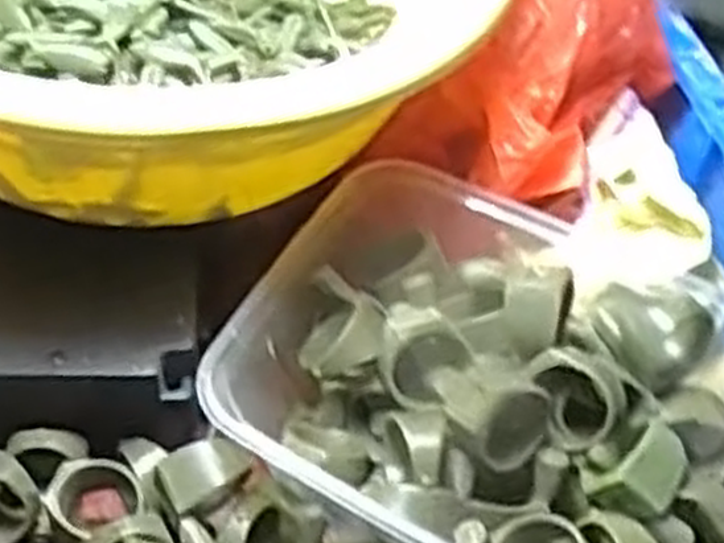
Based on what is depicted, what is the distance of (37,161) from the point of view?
0.886ft

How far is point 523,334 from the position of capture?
0.297 m

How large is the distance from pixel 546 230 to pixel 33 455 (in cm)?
17.0

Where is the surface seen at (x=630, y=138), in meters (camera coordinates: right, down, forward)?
(0.087, -0.044, 0.360)

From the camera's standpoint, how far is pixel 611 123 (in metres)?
0.360

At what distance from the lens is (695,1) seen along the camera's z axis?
1.215 ft

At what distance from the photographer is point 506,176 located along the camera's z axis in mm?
329

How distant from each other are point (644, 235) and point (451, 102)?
7.3cm

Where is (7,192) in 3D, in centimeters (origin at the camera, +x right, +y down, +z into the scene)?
(-10.5, -2.3, 29.9)

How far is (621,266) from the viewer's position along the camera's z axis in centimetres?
33.5

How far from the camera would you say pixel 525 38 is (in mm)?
341

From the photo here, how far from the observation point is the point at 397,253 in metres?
0.333

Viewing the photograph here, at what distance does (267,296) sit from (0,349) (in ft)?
0.255

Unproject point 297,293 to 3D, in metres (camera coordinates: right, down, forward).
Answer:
(-0.020, 0.006, 0.311)

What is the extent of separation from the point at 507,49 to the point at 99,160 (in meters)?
0.141

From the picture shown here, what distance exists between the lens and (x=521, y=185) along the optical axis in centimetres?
33.1
